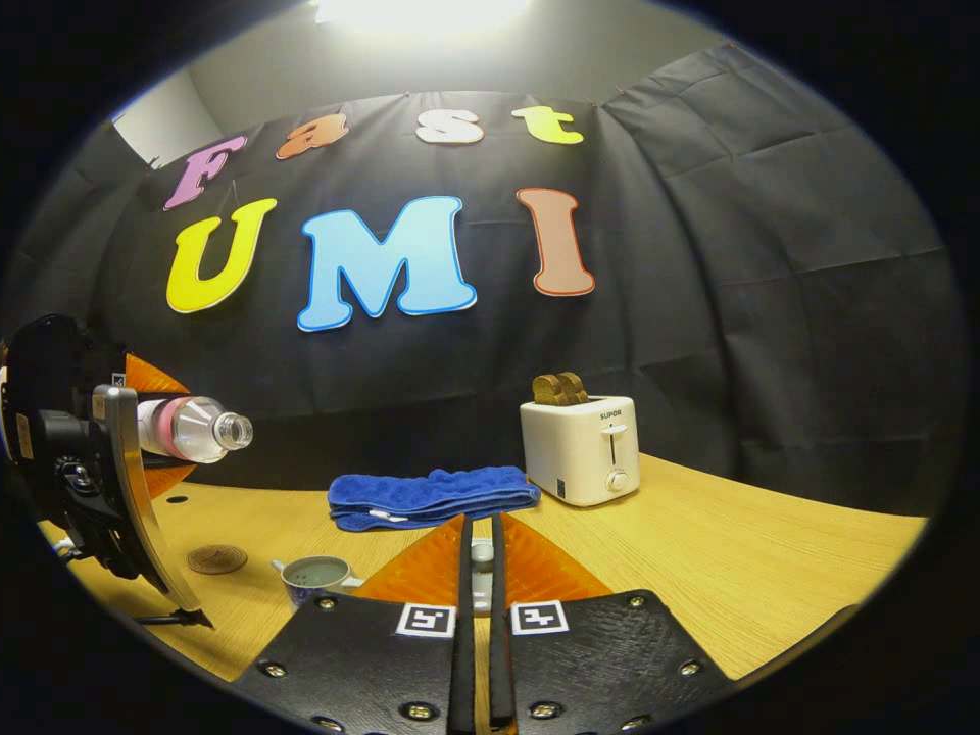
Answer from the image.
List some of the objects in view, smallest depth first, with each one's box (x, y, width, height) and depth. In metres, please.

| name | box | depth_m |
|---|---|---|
| white toaster | [520, 396, 120, 110] | 0.406 |
| blue towel | [328, 467, 212, 64] | 0.442 |
| blue letter M | [297, 196, 180, 136] | 0.658 |

